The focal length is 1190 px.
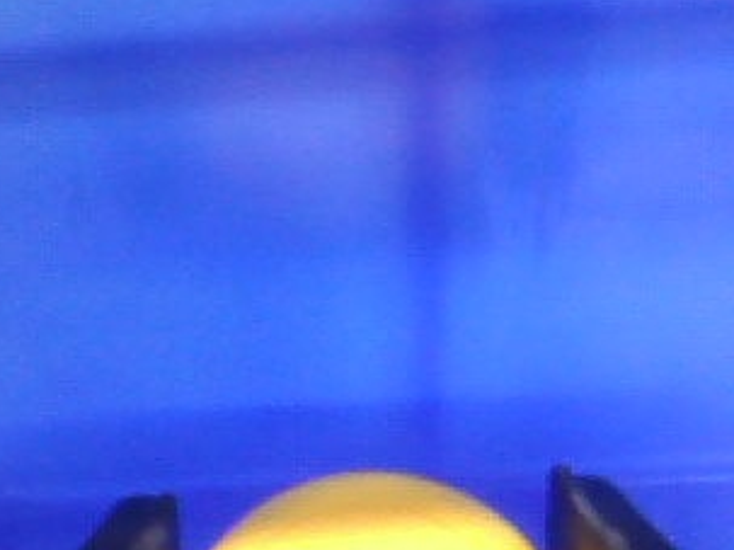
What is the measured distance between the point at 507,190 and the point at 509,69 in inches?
0.76

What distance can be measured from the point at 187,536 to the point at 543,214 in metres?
0.099

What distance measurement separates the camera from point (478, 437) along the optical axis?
175mm

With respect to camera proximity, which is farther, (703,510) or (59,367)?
(703,510)

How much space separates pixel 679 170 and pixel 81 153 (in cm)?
5.1

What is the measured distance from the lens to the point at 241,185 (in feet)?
0.332

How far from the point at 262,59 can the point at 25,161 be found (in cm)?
2.4

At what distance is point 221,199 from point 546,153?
0.092 feet

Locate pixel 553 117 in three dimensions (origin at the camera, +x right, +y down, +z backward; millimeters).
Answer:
(15, -13, -95)

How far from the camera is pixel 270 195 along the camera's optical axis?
103mm

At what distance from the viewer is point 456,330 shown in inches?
5.36

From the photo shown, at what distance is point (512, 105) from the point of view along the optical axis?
3.65 inches

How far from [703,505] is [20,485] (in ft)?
0.353

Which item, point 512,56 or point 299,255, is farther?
point 299,255

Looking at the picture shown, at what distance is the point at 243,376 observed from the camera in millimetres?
145

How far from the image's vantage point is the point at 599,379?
0.507 feet

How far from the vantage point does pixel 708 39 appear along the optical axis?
0.087 metres

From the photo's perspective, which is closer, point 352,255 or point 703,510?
point 352,255

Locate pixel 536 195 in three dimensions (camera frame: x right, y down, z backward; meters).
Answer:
(0.015, -0.007, -0.107)

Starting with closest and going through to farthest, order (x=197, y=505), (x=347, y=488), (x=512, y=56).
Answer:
(x=512, y=56) < (x=347, y=488) < (x=197, y=505)

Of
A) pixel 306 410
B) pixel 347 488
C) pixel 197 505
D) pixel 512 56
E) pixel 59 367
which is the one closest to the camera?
pixel 512 56

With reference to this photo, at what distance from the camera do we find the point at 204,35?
8.1 centimetres

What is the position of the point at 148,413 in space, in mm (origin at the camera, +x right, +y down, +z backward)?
(-29, 18, -156)
